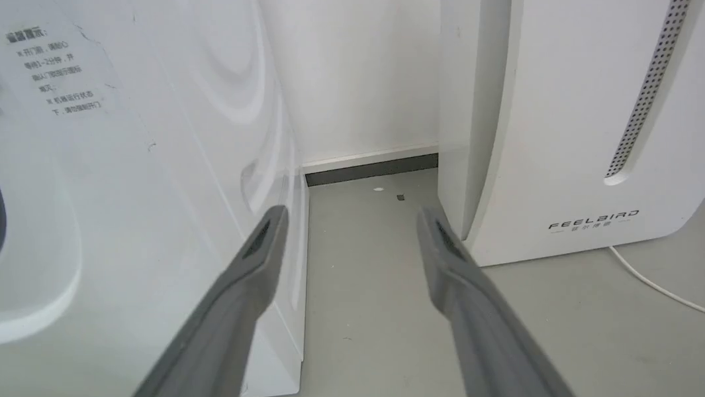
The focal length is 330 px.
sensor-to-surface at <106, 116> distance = 0.184 meters
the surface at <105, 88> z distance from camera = 0.175 meters
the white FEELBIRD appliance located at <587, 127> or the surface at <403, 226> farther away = the surface at <403, 226>
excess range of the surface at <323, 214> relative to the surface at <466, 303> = 0.695 meters
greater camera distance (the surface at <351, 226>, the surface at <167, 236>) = the surface at <351, 226>
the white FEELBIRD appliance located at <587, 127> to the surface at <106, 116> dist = 0.475 meters
